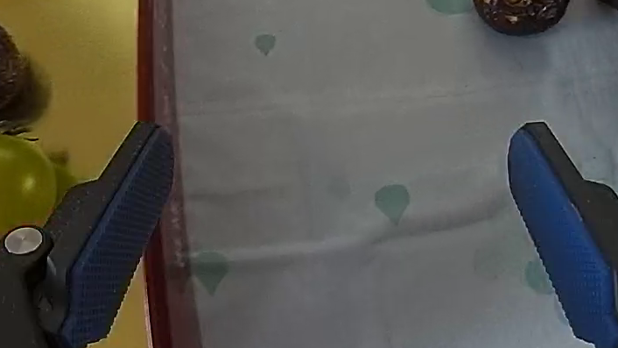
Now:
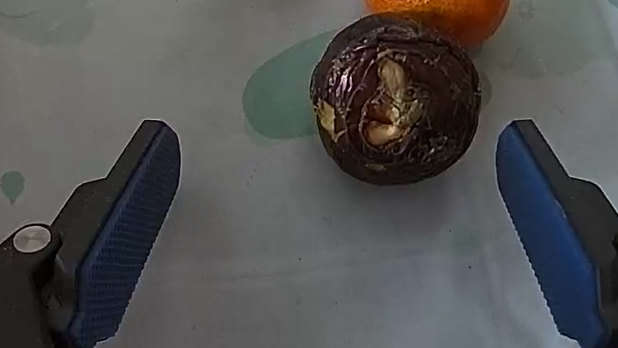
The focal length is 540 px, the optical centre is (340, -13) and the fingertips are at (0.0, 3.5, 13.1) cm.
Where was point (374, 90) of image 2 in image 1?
out of view
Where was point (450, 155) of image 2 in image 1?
[554, 15]
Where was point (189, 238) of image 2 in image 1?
[394, 74]
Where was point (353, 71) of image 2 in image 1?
out of view
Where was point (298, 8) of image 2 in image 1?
out of view
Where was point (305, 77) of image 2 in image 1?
out of view
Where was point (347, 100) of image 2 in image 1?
out of view
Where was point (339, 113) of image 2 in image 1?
out of view
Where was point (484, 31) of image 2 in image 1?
out of view
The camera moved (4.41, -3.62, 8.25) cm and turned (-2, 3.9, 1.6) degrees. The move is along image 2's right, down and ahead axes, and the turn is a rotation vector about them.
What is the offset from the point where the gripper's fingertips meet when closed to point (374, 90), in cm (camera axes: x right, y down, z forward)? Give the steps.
Match in image 1: out of view, so can't triangulate
Depth ≈ 11.3 cm
Right of the camera = (x − centre x) × depth ÷ focal length = (374 − 340) × 11.3 ÷ 540 = 0.7 cm
Down from the camera = (y − centre y) × depth ÷ focal length = (90 − (-13)) × 11.3 ÷ 540 = 2.2 cm
Offset = (right, down, depth) − fingertips = (0.7, 2.2, 11.3) − (0.0, 3.5, 13.1) = (0.7, -1.3, -1.8) cm
Between the fingers? maybe
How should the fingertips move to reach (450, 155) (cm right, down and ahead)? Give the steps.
Match in image 1: (554, 15)
Lens distortion: small
With the camera's turn undone = (554, 15) rotated by (2, -3.9, -1.6) degrees = (513, -10)
Shift in y = -10 − 155 = -165 px
Pixels from centre = -10 − (-13) = 3 px
Depth = (focal length × move down − pixels from centre × move ahead) ÷ shift = (540 × (-3.62) − 3 × 8.25) ÷ (-165) = (-1954.8 − 24.75) ÷ (-165) = -1979.55 ÷ (-165) = 12.0 cm
Right of the camera ≈ 2.5 cm
Down from the camera ≈ 3.9 cm
Offset = (right, down, depth) − fingertips = (2.5, 3.9, 12.0) − (0.0, 3.5, 13.1) = (2.5, 0.4, -1.1) cm
Between the fingers? maybe
